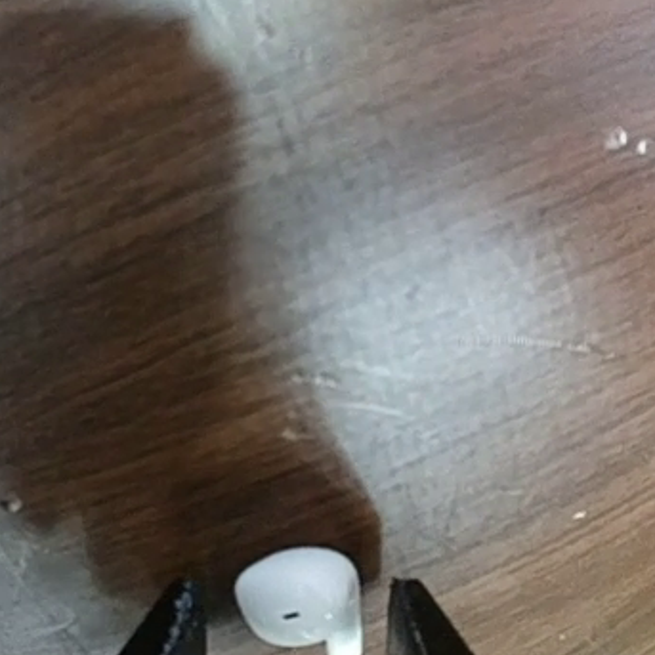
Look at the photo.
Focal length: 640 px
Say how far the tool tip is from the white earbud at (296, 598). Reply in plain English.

The Euclidean distance from the gripper fingertips to the white earbud at (296, 598) is 0.5 centimetres.

